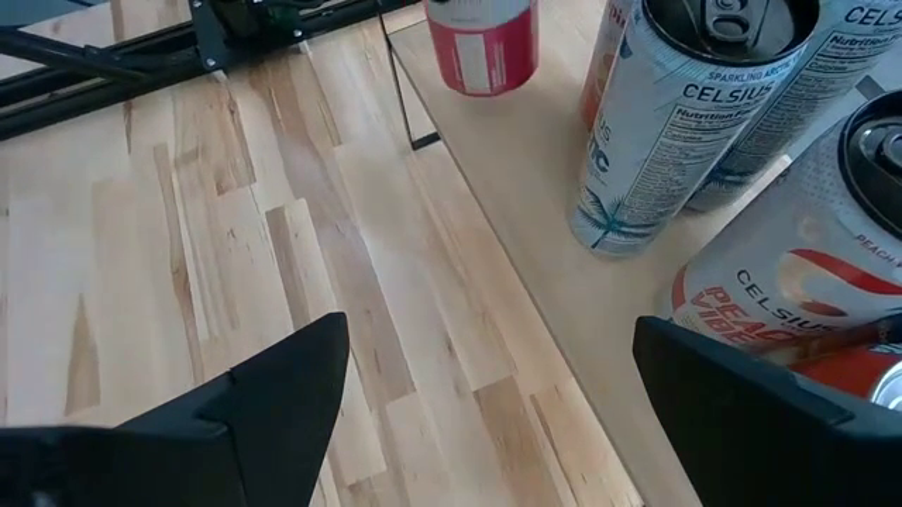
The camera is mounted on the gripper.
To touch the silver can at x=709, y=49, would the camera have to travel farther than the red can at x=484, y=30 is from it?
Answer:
no
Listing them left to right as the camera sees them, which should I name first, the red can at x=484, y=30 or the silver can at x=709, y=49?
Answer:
the red can
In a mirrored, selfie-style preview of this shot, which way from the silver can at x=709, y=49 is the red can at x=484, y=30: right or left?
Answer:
right
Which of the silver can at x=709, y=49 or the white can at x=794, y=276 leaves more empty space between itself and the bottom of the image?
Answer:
the silver can
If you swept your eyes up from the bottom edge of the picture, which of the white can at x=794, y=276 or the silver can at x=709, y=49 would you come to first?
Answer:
the white can
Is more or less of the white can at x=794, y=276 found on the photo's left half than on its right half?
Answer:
less
